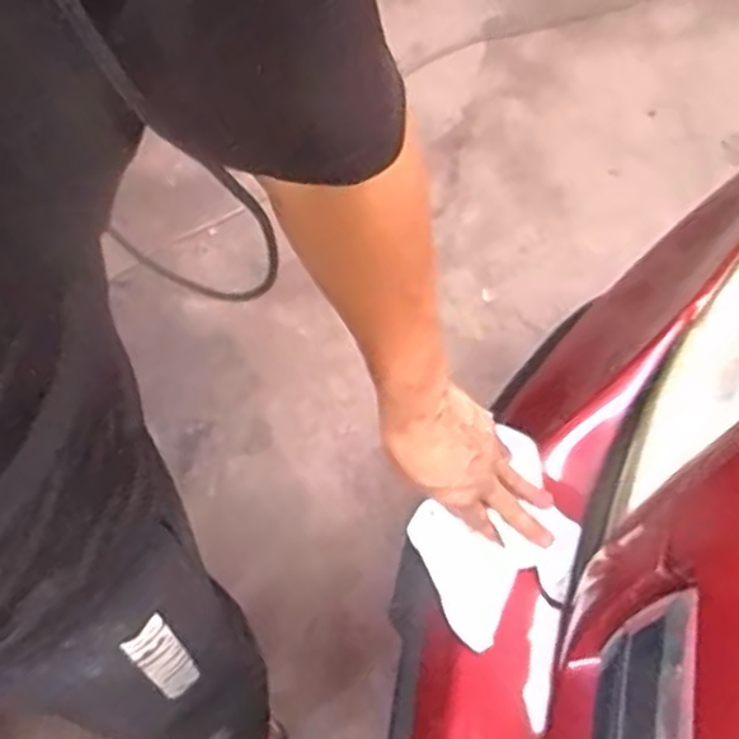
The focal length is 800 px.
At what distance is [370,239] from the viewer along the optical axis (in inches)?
16.81

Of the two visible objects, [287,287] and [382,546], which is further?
[287,287]

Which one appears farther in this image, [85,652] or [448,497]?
[448,497]

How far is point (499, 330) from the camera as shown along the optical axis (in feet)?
4.796

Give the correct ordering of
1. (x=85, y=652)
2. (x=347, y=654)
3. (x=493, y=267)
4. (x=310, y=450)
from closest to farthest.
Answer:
1. (x=85, y=652)
2. (x=347, y=654)
3. (x=310, y=450)
4. (x=493, y=267)

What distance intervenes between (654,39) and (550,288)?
0.663 metres

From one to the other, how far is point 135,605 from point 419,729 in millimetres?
282

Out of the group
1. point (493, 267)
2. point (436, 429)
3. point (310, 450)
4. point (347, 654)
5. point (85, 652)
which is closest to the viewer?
point (85, 652)

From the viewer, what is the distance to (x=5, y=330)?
28.3 centimetres

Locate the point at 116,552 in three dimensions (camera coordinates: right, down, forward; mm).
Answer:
(-157, 114, 500)

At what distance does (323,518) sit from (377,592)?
0.148 metres

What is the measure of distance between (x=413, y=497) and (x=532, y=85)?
3.033 feet

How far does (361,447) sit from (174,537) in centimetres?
79.3

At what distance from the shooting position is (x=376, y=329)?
48.5cm

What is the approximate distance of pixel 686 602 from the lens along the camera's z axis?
17.46 inches

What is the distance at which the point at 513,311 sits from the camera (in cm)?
145.8

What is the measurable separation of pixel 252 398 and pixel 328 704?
1.676 feet

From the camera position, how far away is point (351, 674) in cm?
115.3

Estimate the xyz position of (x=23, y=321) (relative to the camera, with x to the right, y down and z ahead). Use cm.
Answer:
(-12.3, -1.7, 28.6)

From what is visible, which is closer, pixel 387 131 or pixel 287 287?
pixel 387 131

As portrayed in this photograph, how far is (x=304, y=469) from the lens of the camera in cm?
132.9

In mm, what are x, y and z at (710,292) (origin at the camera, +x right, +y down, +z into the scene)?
(282, -64, 660)

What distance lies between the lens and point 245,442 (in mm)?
1340
